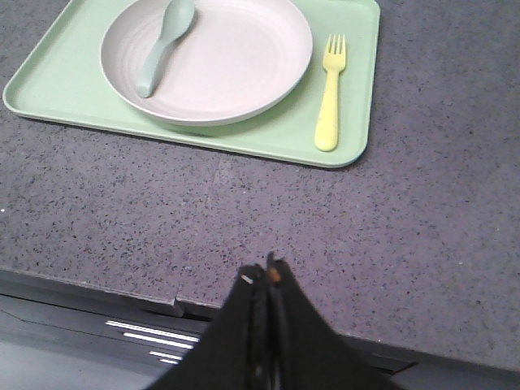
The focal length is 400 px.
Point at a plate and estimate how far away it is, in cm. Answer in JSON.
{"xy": [244, 53], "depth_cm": 45.8}
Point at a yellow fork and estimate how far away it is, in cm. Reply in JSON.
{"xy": [335, 57], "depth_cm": 44.7}
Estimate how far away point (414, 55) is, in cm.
45.5
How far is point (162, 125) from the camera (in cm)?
40.4
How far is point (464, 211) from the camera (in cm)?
35.0
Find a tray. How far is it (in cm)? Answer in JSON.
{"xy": [58, 85], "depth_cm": 43.5}
